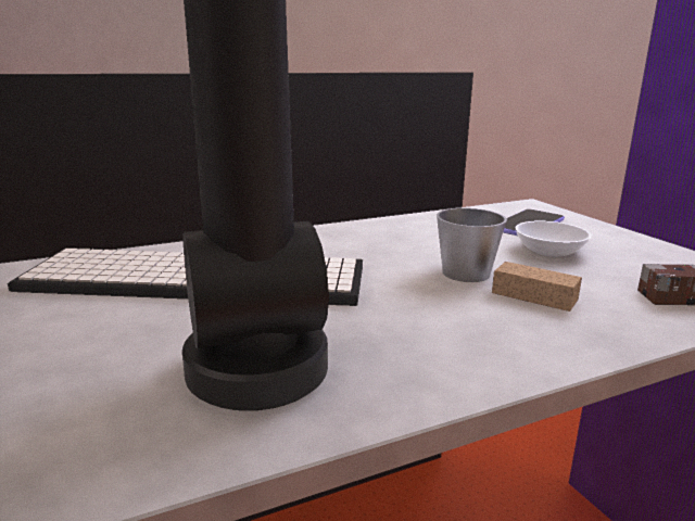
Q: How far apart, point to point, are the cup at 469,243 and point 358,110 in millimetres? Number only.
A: 605
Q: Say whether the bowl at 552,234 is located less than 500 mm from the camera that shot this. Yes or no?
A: No
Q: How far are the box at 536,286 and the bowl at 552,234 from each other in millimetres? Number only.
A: 252
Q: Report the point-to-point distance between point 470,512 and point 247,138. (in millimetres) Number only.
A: 1376
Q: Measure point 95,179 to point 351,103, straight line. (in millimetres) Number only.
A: 539
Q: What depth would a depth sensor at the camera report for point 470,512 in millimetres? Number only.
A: 1498
